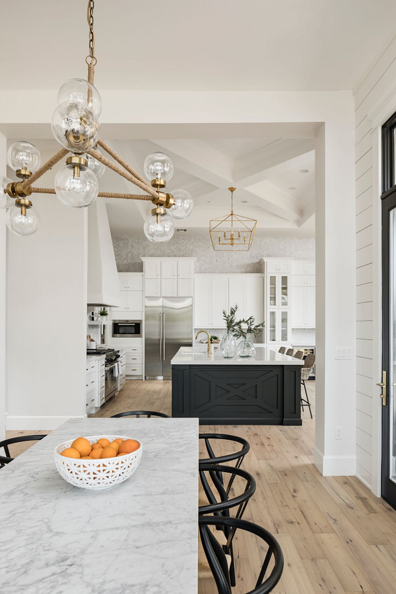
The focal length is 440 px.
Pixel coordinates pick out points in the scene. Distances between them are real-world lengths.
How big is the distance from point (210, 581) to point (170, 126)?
3311mm

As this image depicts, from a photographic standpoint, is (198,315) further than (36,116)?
Yes

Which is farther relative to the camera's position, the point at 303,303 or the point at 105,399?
the point at 303,303

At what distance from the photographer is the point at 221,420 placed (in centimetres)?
523

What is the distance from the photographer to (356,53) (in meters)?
3.16

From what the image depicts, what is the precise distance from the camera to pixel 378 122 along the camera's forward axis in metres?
3.17

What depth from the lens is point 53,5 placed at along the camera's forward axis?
8.73 ft

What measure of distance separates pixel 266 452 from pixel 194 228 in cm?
547

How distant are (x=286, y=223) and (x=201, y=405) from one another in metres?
4.69

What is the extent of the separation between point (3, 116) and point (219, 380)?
11.5ft

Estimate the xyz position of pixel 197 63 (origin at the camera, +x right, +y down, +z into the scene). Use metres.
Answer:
(-0.01, -1.75, 3.29)

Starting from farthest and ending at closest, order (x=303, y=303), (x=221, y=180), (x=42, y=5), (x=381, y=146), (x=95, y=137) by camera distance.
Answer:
(x=303, y=303) → (x=221, y=180) → (x=381, y=146) → (x=42, y=5) → (x=95, y=137)

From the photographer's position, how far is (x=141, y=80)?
356 cm

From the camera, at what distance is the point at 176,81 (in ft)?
11.7

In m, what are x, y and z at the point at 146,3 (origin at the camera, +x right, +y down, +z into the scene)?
(-0.31, -1.77, 2.65)

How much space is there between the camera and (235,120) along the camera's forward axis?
12.2 ft

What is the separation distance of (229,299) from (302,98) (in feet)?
19.5

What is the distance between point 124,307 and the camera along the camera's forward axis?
9.17 meters

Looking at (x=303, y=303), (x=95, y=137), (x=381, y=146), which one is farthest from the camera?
(x=303, y=303)

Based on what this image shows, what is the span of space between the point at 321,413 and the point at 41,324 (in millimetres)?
3388

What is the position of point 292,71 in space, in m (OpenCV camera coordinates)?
(0.73, -1.74, 3.39)

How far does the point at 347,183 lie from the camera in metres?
3.71

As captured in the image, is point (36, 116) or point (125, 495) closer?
point (125, 495)
